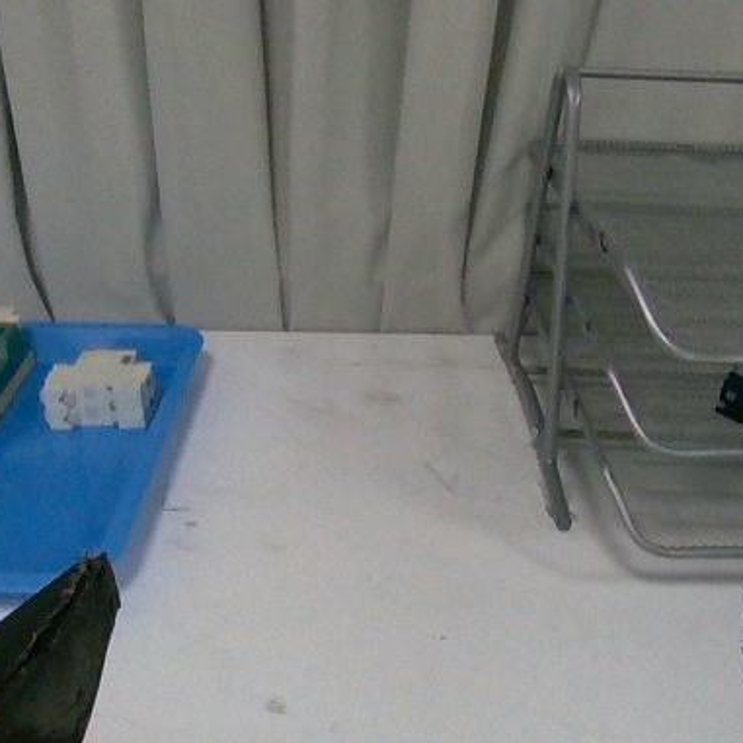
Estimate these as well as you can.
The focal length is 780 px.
After a horizontal flip of this frame, like a selfie preview, where would the white terminal block at 104,389 appear: right or left? -> Right.
Is the white terminal block at 104,389 farther from the right or left edge of the photo? -> Right.
